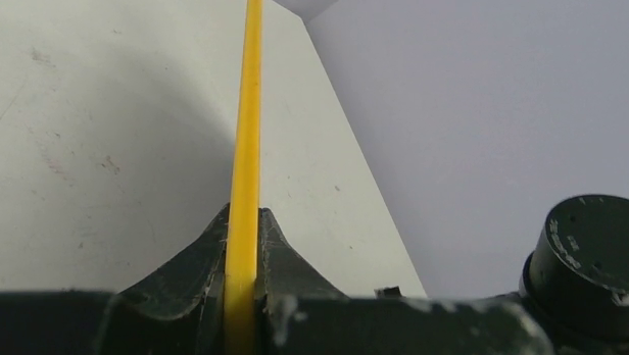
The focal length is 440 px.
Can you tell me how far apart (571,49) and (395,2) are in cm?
31.0

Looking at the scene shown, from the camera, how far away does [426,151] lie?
2.745 feet

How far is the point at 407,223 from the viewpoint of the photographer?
0.856 m

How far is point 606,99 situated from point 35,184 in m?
0.767

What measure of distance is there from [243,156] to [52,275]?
0.210 metres

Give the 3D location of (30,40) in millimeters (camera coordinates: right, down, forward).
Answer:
(-219, -106, 313)

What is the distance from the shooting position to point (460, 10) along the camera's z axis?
0.805 metres

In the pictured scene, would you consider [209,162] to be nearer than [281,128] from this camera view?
Yes

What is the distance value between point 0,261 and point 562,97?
2.546ft

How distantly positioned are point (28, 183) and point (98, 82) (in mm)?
123

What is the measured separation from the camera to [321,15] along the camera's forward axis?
0.939 meters

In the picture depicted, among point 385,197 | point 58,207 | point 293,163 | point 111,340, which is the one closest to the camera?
point 111,340

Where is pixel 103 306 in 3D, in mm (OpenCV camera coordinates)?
(-17, 10, 34)

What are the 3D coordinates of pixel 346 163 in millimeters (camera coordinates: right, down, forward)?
(52, -24, 761)

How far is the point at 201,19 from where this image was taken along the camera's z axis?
55.7 centimetres

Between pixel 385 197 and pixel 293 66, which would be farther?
pixel 385 197

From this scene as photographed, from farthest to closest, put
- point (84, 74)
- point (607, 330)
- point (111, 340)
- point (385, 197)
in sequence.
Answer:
point (385, 197)
point (84, 74)
point (607, 330)
point (111, 340)

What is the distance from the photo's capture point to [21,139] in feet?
0.905

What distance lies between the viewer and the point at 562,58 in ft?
2.402

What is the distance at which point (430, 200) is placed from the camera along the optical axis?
83.4 centimetres

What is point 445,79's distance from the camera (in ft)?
2.683

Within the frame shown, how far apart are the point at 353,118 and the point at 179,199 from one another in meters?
0.575
